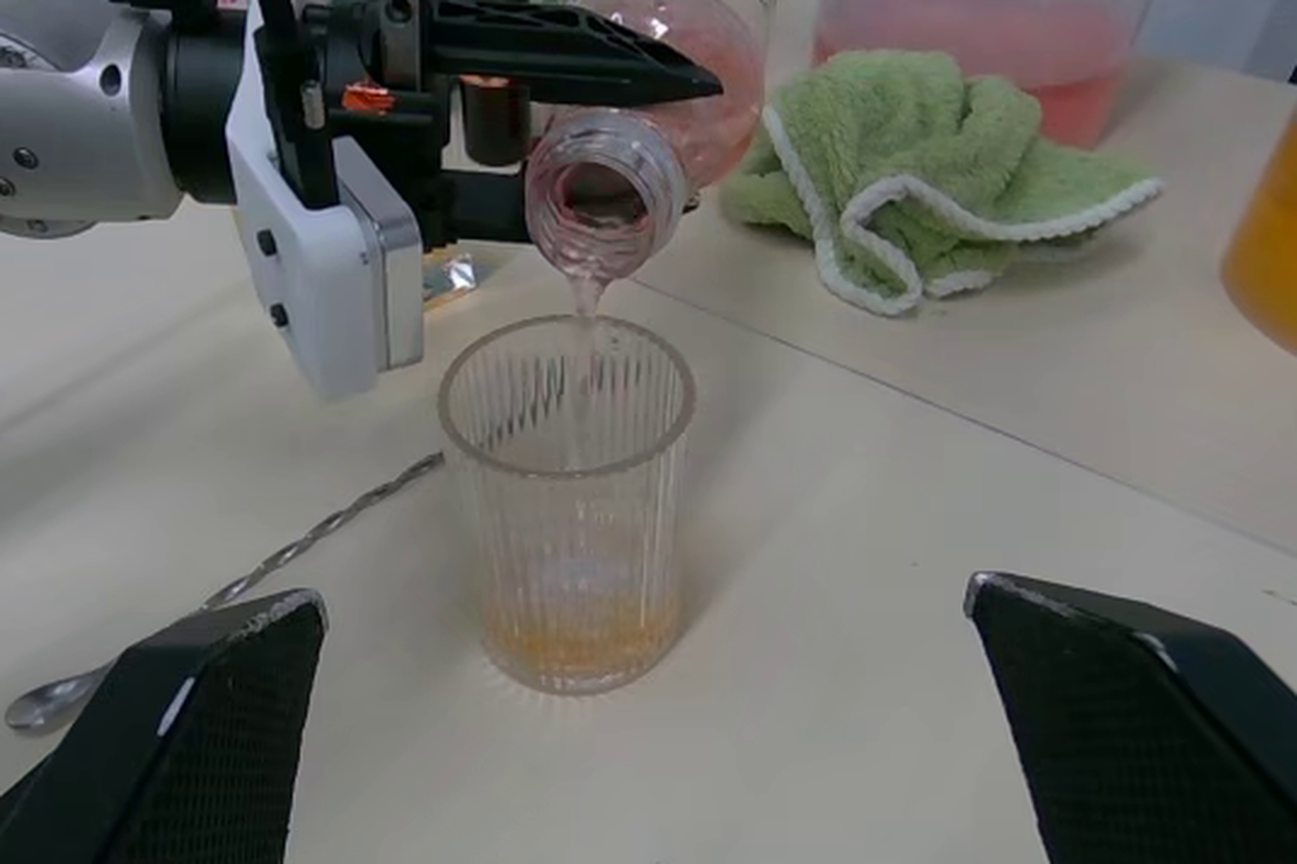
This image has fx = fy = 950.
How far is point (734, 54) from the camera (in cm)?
26.5
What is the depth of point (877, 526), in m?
0.33
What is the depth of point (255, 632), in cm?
8.1
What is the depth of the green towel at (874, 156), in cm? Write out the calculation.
Real span ≈ 13.7 cm
Opposite edges: (778, 93), (1029, 258)
Span in pixels = √((1029 - 778)² + (258 - 93)²) = 300 px
Depth = focal length × real span / span in pixels = 950 × 13.7 / 300 = 43.4 cm
